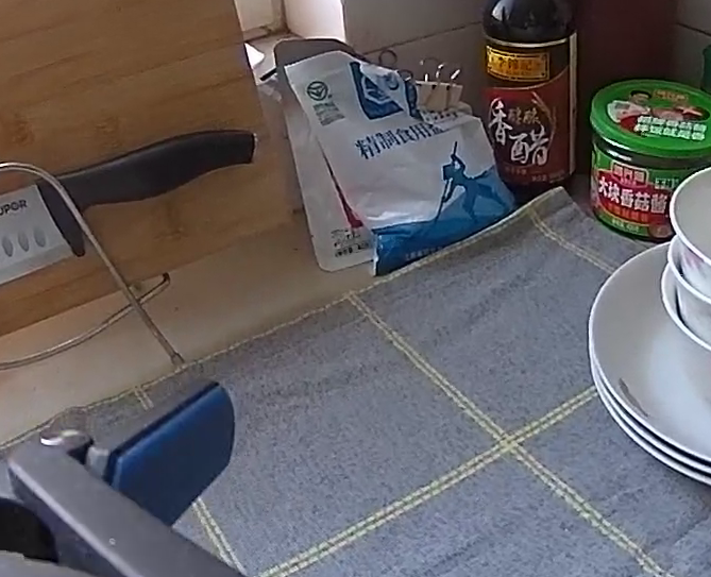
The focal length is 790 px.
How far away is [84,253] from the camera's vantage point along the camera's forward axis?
0.441 metres

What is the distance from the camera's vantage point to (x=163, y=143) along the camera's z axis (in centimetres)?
44.3

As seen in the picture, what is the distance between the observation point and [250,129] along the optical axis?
0.480 meters

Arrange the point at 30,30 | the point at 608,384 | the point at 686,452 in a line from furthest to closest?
the point at 30,30 → the point at 608,384 → the point at 686,452

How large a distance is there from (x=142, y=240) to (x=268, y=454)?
14.7 centimetres

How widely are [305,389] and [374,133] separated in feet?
0.611

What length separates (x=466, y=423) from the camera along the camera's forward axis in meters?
0.415

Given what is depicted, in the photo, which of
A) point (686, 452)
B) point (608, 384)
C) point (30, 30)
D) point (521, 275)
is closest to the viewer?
point (686, 452)

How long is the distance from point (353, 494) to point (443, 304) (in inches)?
6.22

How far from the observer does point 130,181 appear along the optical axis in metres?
0.437

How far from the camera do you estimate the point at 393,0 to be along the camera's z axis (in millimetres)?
577

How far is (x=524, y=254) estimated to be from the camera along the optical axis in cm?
53.2

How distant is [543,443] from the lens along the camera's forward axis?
393 millimetres

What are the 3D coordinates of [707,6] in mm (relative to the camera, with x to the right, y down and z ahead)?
(280, -225, 560)

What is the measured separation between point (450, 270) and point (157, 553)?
45.7 cm

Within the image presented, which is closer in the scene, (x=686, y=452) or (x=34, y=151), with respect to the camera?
(x=686, y=452)

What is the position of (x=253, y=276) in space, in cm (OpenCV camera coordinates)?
(-7.2, -0.7, 55.3)

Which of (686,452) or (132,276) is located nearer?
(686,452)

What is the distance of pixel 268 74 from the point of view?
0.551 meters

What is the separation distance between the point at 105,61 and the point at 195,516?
0.260m

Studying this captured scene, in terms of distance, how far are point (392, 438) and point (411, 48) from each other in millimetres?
327

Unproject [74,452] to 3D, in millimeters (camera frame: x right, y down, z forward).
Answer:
(-41, 24, 107)

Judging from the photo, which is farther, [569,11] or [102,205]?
[569,11]
